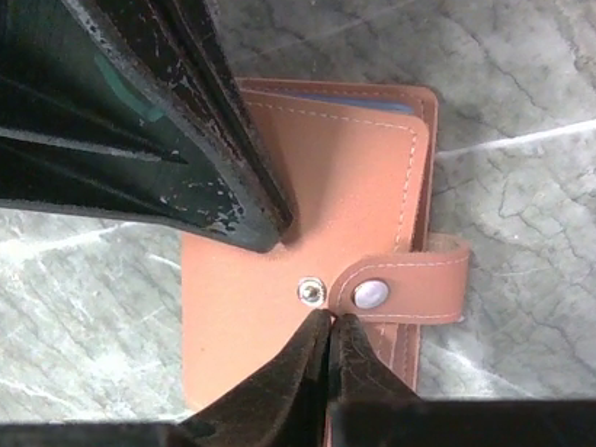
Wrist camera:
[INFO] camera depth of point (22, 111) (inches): 4.6
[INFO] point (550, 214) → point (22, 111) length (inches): 5.0
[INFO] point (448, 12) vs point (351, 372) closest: point (351, 372)
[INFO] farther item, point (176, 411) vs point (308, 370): point (176, 411)
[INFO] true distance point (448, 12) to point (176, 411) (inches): 6.7
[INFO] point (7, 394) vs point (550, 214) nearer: point (550, 214)
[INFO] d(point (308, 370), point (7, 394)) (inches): 8.2
